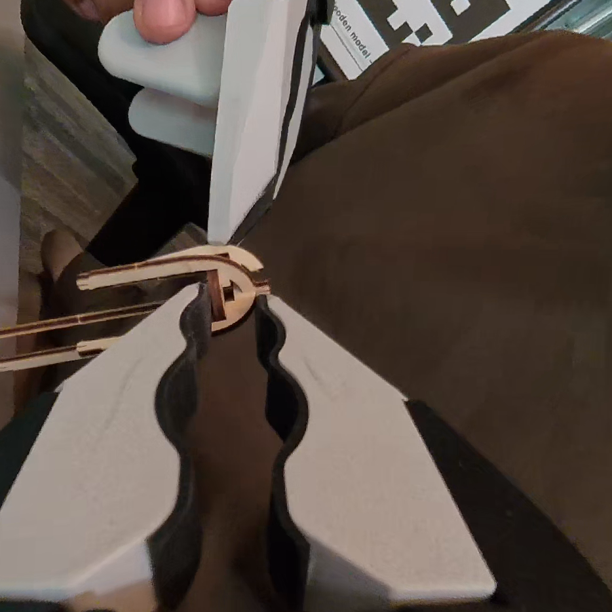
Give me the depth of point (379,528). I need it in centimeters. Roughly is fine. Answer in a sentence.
The distance between the lens and point (379,528) is 7 cm.

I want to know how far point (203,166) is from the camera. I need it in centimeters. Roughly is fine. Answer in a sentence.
The camera is separated from point (203,166) by 39 cm.

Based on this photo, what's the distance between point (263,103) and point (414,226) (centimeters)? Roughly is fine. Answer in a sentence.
Point (414,226) lies at a distance from point (263,103) of about 14 cm.

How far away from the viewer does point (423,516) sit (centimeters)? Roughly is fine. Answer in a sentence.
The range from the camera to point (423,516) is 7 cm.

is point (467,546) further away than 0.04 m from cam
Yes.

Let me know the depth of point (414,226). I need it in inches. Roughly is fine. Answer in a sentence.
In camera coordinates, point (414,226) has a depth of 11 in.

